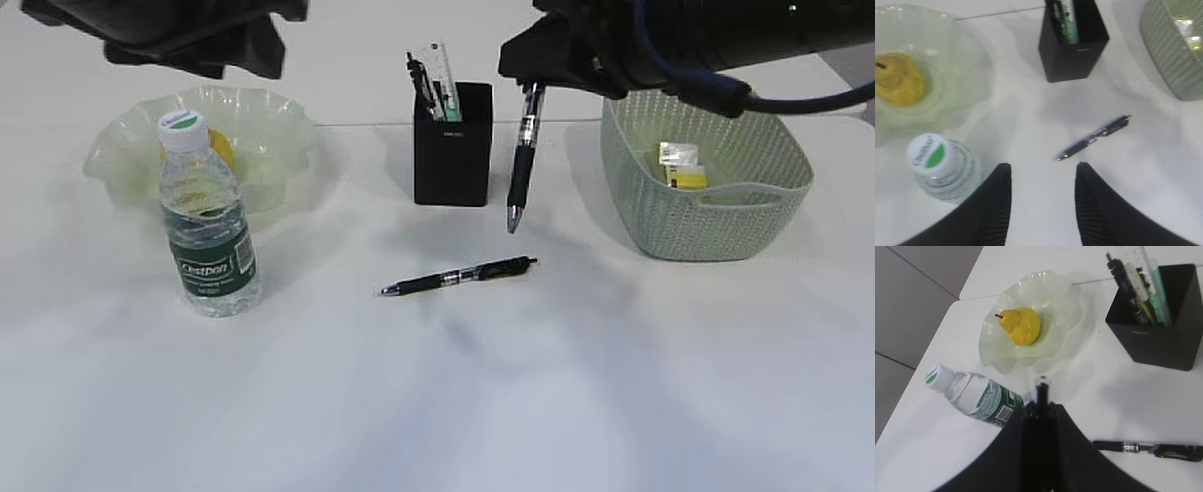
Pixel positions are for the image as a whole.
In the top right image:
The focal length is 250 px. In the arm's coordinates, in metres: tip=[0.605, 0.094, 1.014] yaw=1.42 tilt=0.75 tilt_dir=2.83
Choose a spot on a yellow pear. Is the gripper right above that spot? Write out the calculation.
Yellow pear: pixel (898, 79)
Where the gripper would land: (1013, 201)
Offset right in the picture ≈ -0.155 m
Offset up in the picture ≈ 0.139 m
Picture right, in the arm's axes = (cos(yaw), sin(yaw)) = (cos(1.42), sin(1.42)) = (0.150, 0.989)
Picture up, in the arm's axes = (-sin(yaw), cos(yaw)) = (-0.989, 0.150)
Move = offset right × picture right + offset up × picture up = -0.155 × (0.150, 0.989) + 0.139 × (-0.989, 0.150) = (-0.161, -0.132) m
Target = tip + move = (0.605, 0.094) + (-0.161, -0.132) = (0.444, -0.038) m
Length of the move = √((-0.161)² + (-0.132)²) = 0.208 m
Lined up (within 0.02 m)? 0.208 ≥ 0.02, so no
